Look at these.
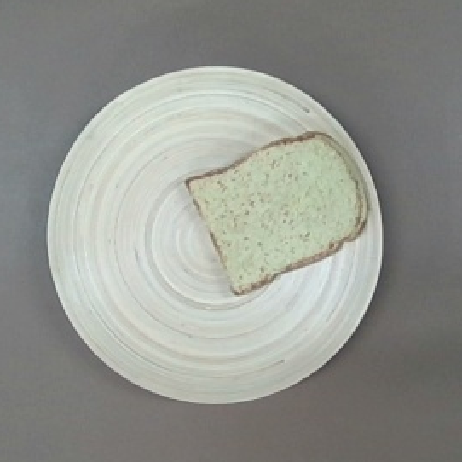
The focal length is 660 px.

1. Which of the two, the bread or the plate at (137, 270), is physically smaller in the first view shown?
the bread
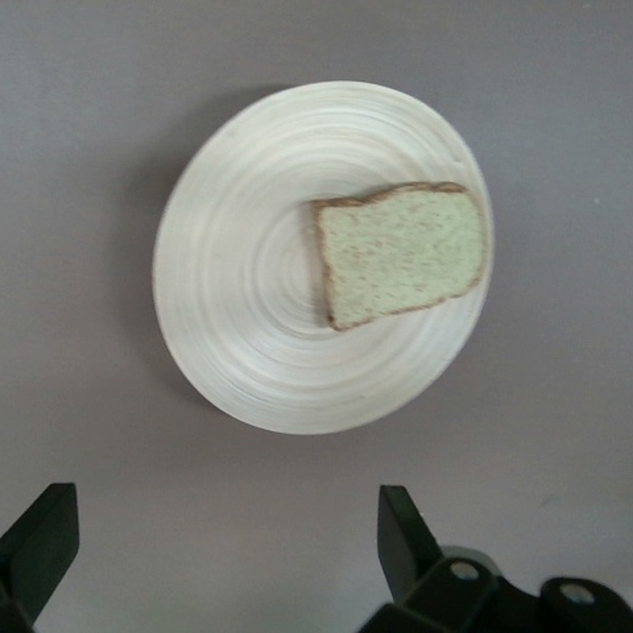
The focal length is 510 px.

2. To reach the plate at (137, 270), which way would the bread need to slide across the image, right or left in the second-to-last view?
left
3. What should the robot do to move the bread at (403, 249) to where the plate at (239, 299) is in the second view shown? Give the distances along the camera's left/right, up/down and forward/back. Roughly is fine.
left by 142mm, down by 43mm and forward by 6mm
